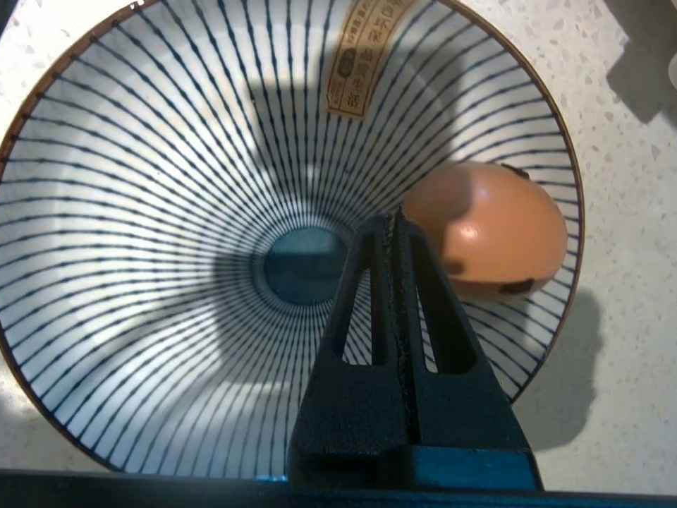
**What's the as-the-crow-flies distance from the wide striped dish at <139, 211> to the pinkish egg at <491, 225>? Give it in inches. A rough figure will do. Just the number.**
4

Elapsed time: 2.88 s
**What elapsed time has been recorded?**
The recorded elapsed time is 2.88 s.

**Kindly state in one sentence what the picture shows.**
The picture shows a dark gripper positioned above a blue-and-white striped bowl that contains a smooth, orange-brown, egg-shaped object.

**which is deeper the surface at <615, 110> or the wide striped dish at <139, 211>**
surface at <615, 110>

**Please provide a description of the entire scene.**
A white bowl with dark blue radiating stripes and a brown rim rests on a pale speckled surface. Inside it, an orange-brown, egg-shaped object with a glossy surface lies against the right side, and a tan label with printed characters is attached near the top. The dark, tapered fingers of a gripper extend over the bowl from the bottom of the view.

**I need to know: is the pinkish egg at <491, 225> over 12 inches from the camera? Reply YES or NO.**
NO

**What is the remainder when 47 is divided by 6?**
The remainder is 5.

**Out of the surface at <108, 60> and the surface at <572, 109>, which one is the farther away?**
surface at <572, 109>

